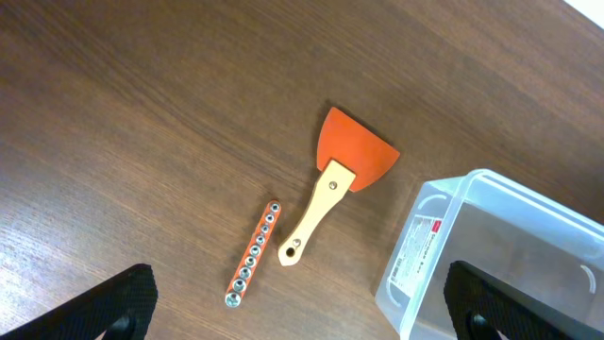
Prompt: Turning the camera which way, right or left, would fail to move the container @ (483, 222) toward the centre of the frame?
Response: Left.

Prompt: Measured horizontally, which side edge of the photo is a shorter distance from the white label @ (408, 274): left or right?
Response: Right.

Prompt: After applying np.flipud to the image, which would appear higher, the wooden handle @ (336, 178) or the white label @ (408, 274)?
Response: The white label.

